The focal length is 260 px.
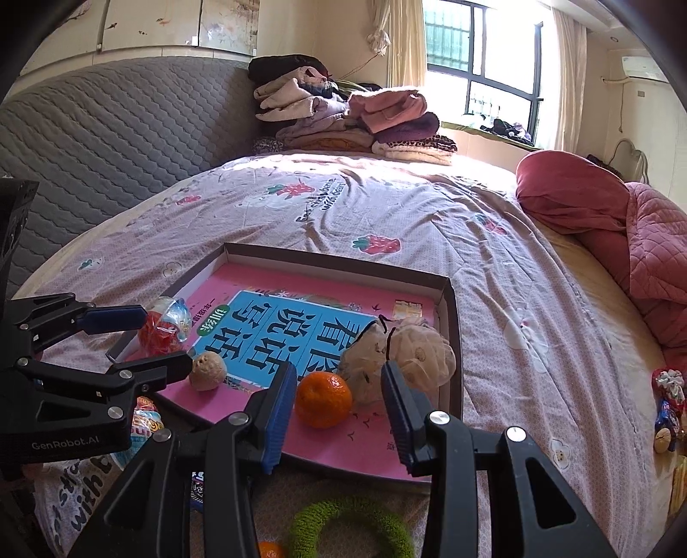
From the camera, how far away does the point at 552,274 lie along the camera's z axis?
13.11 inches

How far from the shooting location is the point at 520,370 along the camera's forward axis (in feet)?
0.693

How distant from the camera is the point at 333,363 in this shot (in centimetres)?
22.5

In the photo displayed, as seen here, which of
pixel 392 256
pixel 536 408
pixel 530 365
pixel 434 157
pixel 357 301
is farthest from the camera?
pixel 434 157

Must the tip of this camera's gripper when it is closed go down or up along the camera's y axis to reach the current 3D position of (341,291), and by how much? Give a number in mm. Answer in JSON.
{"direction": "up", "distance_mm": 47}

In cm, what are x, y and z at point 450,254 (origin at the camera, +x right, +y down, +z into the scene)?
(16.8, -7.0, 37.7)

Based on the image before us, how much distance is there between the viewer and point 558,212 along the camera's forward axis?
19.77 inches

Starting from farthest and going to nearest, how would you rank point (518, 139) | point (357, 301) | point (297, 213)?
1. point (518, 139)
2. point (297, 213)
3. point (357, 301)

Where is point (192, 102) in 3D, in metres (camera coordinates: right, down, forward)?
(-0.601, -0.802, 0.714)

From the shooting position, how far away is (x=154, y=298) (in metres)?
0.290

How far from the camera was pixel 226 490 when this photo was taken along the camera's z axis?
4.8 cm

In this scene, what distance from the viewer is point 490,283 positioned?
32.3 centimetres

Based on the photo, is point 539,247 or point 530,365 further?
point 539,247

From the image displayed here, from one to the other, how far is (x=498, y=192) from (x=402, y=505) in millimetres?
806

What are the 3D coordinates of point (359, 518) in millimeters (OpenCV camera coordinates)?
(11, 126, 113)

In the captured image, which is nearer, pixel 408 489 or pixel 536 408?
pixel 408 489

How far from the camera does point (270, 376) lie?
0.690 ft

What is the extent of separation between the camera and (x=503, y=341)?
248 millimetres

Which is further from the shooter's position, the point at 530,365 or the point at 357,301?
the point at 357,301

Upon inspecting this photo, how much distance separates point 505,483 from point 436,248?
38.3 cm

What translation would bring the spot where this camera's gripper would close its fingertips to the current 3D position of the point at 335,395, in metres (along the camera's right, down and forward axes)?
(-0.005, 0.025, 0.034)

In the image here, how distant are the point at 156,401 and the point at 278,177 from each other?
2.076 ft

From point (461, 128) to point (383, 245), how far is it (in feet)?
8.536

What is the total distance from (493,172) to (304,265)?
119.8 centimetres

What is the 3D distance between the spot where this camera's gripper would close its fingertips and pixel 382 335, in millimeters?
71

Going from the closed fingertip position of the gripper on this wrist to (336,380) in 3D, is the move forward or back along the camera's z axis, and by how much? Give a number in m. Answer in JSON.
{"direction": "forward", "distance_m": 0.042}

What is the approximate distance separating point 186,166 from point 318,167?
1.783 ft
